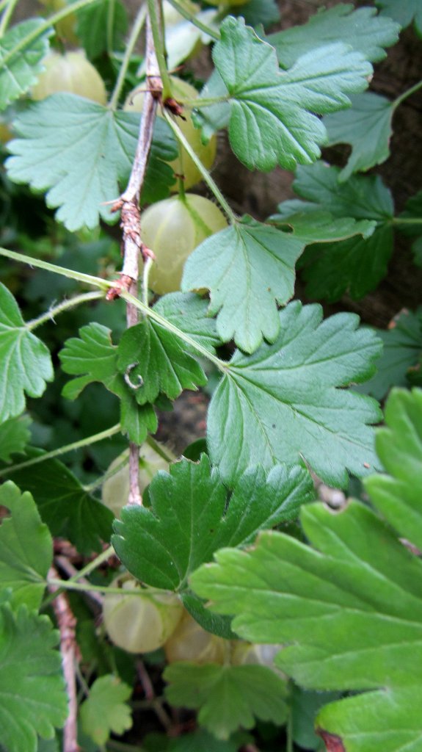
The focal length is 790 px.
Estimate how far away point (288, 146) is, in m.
0.167
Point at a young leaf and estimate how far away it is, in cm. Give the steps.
Location: (201, 518)
Edge pixels: (117, 552), (307, 475)
Size in the image = √((307 − 117)² + (552 − 475)²) = 205 px
True size ≈ 4.0 cm
Depth = focal length × true size ÷ size in the image = 790 × 4.0 ÷ 205 = 15.4 cm
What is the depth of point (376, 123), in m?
0.219
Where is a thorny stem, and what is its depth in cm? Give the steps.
Location: (133, 223)
Edge pixels: (129, 501), (148, 17)
Size in the image = √((148 − 129)² + (501 − 17)²) = 484 px
True size ≈ 10.9 cm
Depth = focal length × true size ÷ size in the image = 790 × 10.9 ÷ 484 = 17.8 cm
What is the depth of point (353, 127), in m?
0.219
